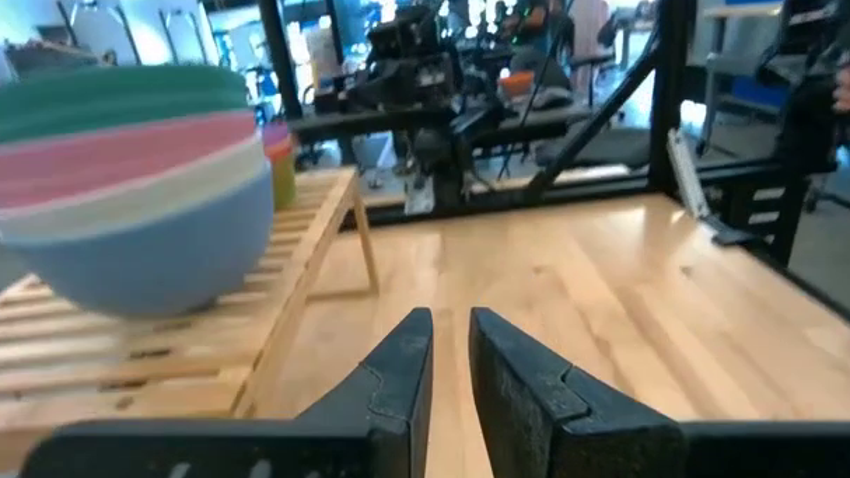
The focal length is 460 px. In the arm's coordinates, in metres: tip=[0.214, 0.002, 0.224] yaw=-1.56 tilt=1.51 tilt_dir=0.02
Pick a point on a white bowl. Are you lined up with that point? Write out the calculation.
White bowl: at (147, 199)
Spot straight below the gripper: below the image
Error right in the image ≈ -0.134 m
Error up in the image ≈ 0.111 m
Image right, in the arm's axes = (cos(yaw), sin(yaw)) = (cos(-1.56), sin(-1.56)) = (0.011, -1.000)
Image up, in the arm's axes = (-sin(yaw), cos(yaw)) = (1.000, 0.011)
Move = error right × image right + error up × image up = -0.134 × (0.011, -1.000) + 0.111 × (1.000, 0.011) = (0.110, 0.135) m
Goal = tip + move = (0.214, 0.002) + (0.110, 0.135) = (0.324, 0.137) m
Length of the move = √(0.110² + 0.135²) = 0.174 m
Lined up (within 0.02 m)? 0.174 ≥ 0.02, so no
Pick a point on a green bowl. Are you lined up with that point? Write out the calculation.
Green bowl: at (91, 98)
Spot straight below the gripper: below the image
Error right in the image ≈ -0.138 m
Error up in the image ≈ 0.107 m
Image right, in the arm's axes = (cos(yaw), sin(yaw)) = (cos(-1.56), sin(-1.56)) = (0.011, -1.000)
Image up, in the arm's axes = (-sin(yaw), cos(yaw)) = (1.000, 0.011)
Move = error right × image right + error up × image up = -0.138 × (0.011, -1.000) + 0.107 × (1.000, 0.011) = (0.105, 0.139) m
Goal = tip + move = (0.214, 0.002) + (0.105, 0.139) = (0.319, 0.141) m
Length of the move = √(0.105² + 0.139²) = 0.174 m
Lined up (within 0.02 m)? 0.174 ≥ 0.02, so no
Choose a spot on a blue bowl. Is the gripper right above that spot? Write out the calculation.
Blue bowl: at (153, 269)
Spot straight below the gripper: below the image
Error right in the image ≈ -0.146 m
Error up in the image ≈ 0.112 m
Image right, in the arm's axes = (cos(yaw), sin(yaw)) = (cos(-1.56), sin(-1.56)) = (0.011, -1.000)
Image up, in the arm's axes = (-sin(yaw), cos(yaw)) = (1.000, 0.011)
Move = error right × image right + error up × image up = -0.146 × (0.011, -1.000) + 0.112 × (1.000, 0.011) = (0.110, 0.147) m
Goal = tip + move = (0.214, 0.002) + (0.110, 0.147) = (0.324, 0.149) m
Length of the move = √(0.110² + 0.147²) = 0.184 m
Lined up (within 0.02 m)? 0.184 ≥ 0.02, so no
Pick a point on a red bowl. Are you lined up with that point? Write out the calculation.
Red bowl: at (41, 171)
Spot straight below the gripper: below the image
Error right in the image ≈ -0.161 m
Error up in the image ≈ 0.093 m
Image right, in the arm's axes = (cos(yaw), sin(yaw)) = (cos(-1.56), sin(-1.56)) = (0.011, -1.000)
Image up, in the arm's axes = (-sin(yaw), cos(yaw)) = (1.000, 0.011)
Move = error right × image right + error up × image up = -0.161 × (0.011, -1.000) + 0.093 × (1.000, 0.011) = (0.091, 0.162) m
Goal = tip + move = (0.214, 0.002) + (0.091, 0.162) = (0.305, 0.164) m
Length of the move = √(0.091² + 0.162²) = 0.186 m
Lined up (within 0.02 m)? 0.186 ≥ 0.02, so no
